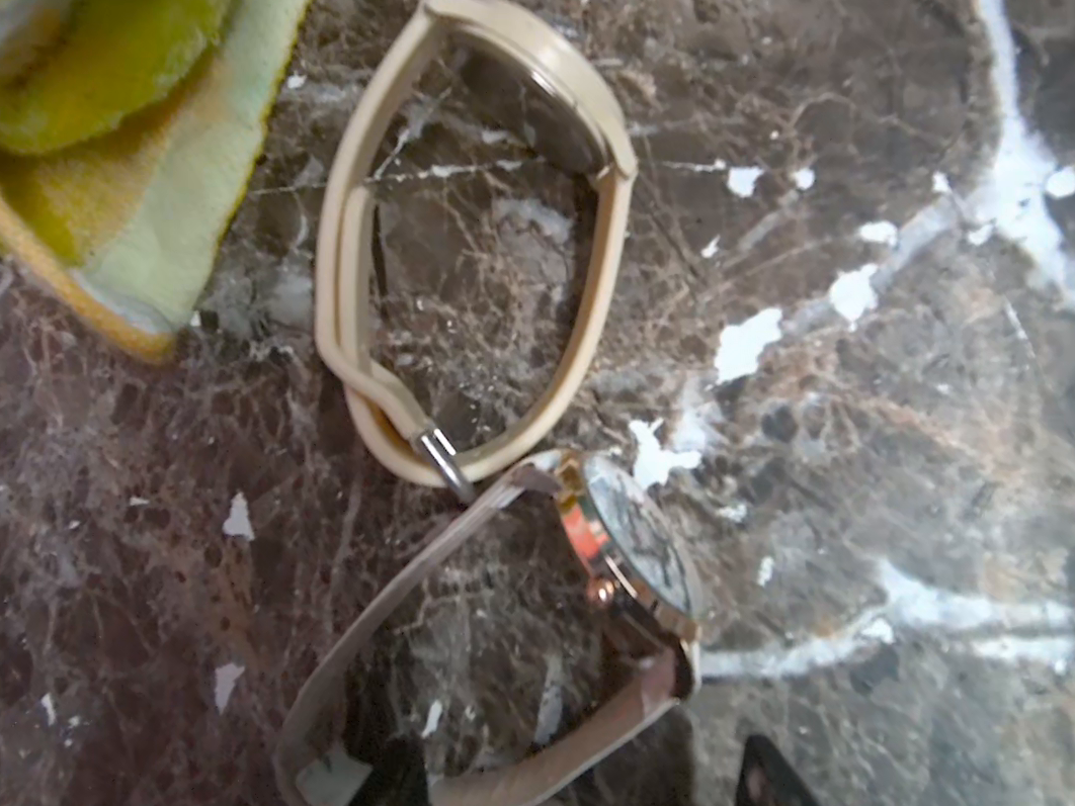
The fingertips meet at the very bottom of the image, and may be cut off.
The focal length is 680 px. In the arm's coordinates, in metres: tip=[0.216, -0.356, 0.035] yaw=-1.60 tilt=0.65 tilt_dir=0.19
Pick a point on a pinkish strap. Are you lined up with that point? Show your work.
Pinkish strap: at (595, 736)
Spot straight below the gripper: (594, 734)
Gap right in the image: about 0.000 m
Gap up in the image: about -0.001 m
Image right, in the arm's axes = (cos(yaw), sin(yaw)) = (cos(-1.60), sin(-1.60)) = (-0.029, -1.000)
Image up, in the arm's axes = (-sin(yaw), cos(yaw)) = (1.000, -0.029)
Move = gap right * image right + gap up * image up = 0.000 * (-0.029, -1.000) + (-0.001) * (1.000, -0.029) = (-0.001, 0.000) m
Target = tip + move = (0.216, -0.356) + (-0.001, 0.000) = (0.215, -0.356) m
Length of the move = sqrt((-0.001)^2 + 0.000^2) = 0.001 m
Lined up (within 0.02 m)? 0.001 < 0.02, so yes
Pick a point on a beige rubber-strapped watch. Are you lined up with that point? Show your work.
Beige rubber-strapped watch: at (465, 220)
Spot straight below the gripper: (594, 734)
Gap right in the image: about -0.026 m
Gap up in the image: about 0.085 m
Image right, in the arm's axes = (cos(yaw), sin(yaw)) = (cos(-1.60), sin(-1.60)) = (-0.029, -1.000)
Image up, in the arm's axes = (-sin(yaw), cos(yaw)) = (1.000, -0.029)
Move = gap right * image right + gap up * image up = -0.026 * (-0.029, -1.000) + 0.085 * (1.000, -0.029) = (0.086, 0.024) m
Target = tip + move = (0.216, -0.356) + (0.086, 0.024) = (0.302, -0.332) m
Length of the move = sqrt(0.086^2 + 0.024^2) = 0.089 m
Lined up (within 0.02 m)? 0.089 >= 0.02, so no
